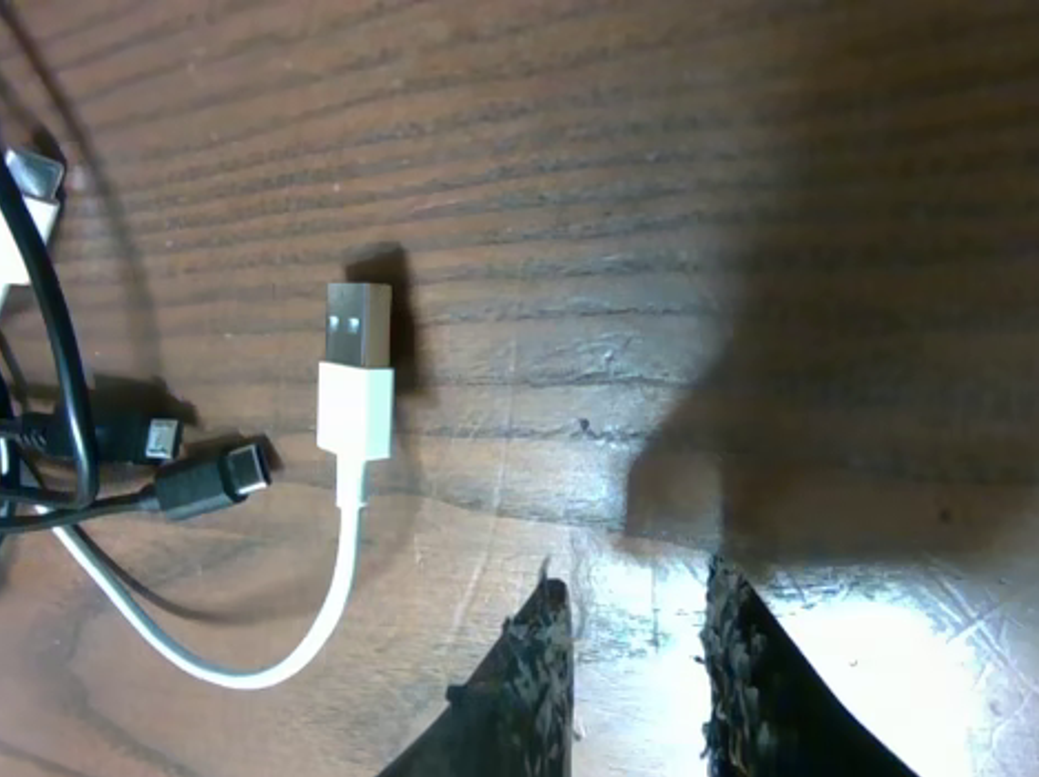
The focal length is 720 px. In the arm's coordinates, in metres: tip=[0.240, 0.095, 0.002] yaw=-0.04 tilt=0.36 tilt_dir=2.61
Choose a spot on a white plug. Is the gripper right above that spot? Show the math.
White plug: at (357, 379)
Going straight down, the gripper lands at: (655, 594)
Gap right in the picture ≈ -0.044 m
Gap up in the picture ≈ 0.032 m
Picture right, in the arm's axes = (cos(yaw), sin(yaw)) = (cos(-0.04), sin(-0.04)) = (0.999, -0.040)
Picture up, in the arm's axes = (-sin(yaw), cos(yaw)) = (0.040, 0.999)
Move = gap right × picture right + gap up × picture up = -0.044 × (0.999, -0.040) + 0.032 × (0.040, 0.999) = (-0.043, 0.034) m
Target = tip + move = (0.240, 0.095) + (-0.043, 0.034) = (0.197, 0.129) m
Distance to move = √((-0.043)² + 0.034²) = 0.055 m
Lined up (within 0.02 m)? 0.055 ≥ 0.02, so no
